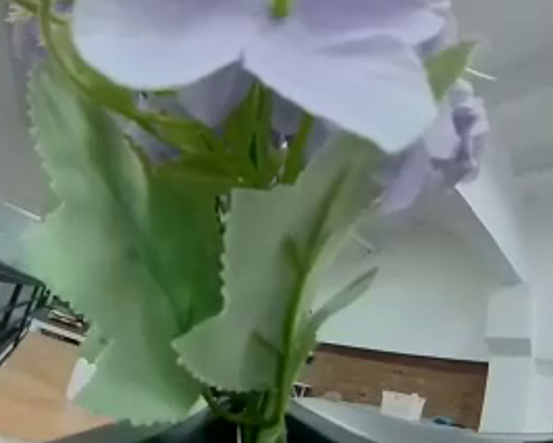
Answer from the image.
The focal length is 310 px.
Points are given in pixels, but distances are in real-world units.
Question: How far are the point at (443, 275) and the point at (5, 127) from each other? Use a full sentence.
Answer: The point at (443, 275) and the point at (5, 127) are 635 cm apart.

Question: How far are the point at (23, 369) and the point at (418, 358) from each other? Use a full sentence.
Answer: The point at (23, 369) and the point at (418, 358) are 345 cm apart.

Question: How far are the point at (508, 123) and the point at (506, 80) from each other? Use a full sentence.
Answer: The point at (508, 123) and the point at (506, 80) are 47 cm apart.

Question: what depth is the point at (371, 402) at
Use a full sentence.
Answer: The distance between the camera and the point at (371, 402) comes out to 323 cm.

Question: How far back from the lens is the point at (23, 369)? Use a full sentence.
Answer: As far as I can tell, the point at (23, 369) is 64 cm from the camera.

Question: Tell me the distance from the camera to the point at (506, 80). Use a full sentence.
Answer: The z-distance from the camera to the point at (506, 80) is 222 cm.

